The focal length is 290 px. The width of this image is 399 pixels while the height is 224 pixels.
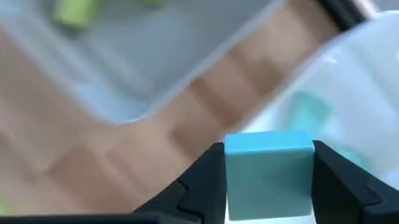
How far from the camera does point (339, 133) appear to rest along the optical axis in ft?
0.864

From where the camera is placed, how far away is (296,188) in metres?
0.092

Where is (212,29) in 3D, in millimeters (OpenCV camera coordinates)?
(12, -72, 250)

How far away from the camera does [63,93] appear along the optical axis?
0.822ft

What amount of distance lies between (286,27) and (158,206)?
9.15 inches

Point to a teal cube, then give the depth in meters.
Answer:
(269, 170), 0.091 meters

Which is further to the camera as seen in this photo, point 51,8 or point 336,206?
point 51,8

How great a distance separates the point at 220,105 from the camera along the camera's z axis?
25.8 cm

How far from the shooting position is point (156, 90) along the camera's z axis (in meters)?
0.253

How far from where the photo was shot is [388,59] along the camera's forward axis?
0.227 metres

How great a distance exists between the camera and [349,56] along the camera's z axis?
0.255m

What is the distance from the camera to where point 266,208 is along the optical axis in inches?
3.82

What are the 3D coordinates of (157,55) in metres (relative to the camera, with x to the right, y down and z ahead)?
(-0.035, -0.049, 0.250)

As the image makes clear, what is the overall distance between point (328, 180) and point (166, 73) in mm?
194

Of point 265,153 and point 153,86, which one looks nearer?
point 265,153

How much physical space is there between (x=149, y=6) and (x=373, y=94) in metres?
0.224

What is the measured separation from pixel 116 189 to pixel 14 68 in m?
0.128

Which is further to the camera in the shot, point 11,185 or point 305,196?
point 11,185
